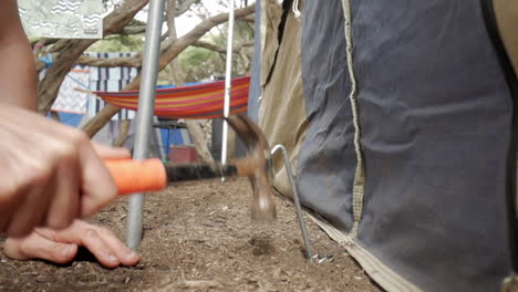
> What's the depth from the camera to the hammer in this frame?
74.1 cm
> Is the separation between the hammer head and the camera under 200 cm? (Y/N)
Y
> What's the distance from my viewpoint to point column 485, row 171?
74.6 cm
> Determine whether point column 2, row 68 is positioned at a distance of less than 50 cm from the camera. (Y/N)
N
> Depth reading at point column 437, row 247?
82.4 cm
